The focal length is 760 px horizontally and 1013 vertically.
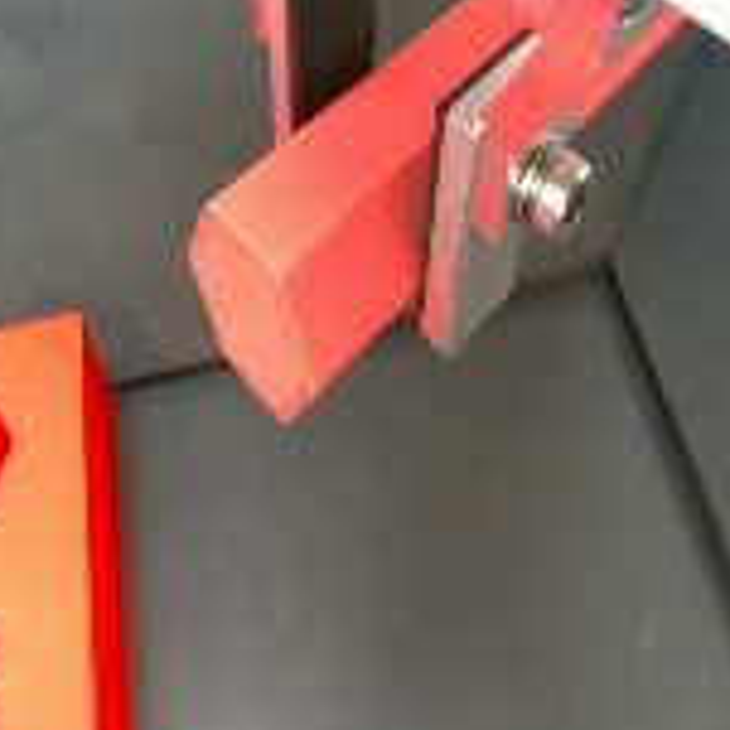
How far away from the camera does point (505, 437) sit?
12.99 inches

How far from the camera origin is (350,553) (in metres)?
0.305

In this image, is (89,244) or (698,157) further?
(698,157)

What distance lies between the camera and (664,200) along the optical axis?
0.349 meters

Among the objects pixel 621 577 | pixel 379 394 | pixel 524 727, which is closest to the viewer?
pixel 524 727

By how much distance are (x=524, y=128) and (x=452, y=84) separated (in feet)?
0.104

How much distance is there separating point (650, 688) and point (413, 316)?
155 mm

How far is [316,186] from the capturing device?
12.8cm

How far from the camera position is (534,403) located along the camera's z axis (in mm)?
338

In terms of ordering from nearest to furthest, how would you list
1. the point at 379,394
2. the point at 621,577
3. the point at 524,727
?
1. the point at 524,727
2. the point at 621,577
3. the point at 379,394

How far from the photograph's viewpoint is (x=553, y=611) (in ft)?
0.973

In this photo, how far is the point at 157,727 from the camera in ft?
0.897

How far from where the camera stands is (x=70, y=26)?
0.302 meters

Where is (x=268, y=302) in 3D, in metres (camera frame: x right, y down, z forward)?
(-0.016, -0.008, 0.124)

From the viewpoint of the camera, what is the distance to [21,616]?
0.240 meters

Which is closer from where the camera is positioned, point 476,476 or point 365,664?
point 365,664

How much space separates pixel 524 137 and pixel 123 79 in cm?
23.9

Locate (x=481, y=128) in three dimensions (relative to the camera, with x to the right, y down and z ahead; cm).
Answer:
(1.7, -2.6, 11.2)

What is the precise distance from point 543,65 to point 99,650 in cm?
20.1

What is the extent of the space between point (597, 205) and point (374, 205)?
0.830ft

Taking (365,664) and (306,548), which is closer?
(365,664)

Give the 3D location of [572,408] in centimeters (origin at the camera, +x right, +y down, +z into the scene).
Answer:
(9.2, 1.5, 33.7)

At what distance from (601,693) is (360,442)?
12.1 centimetres
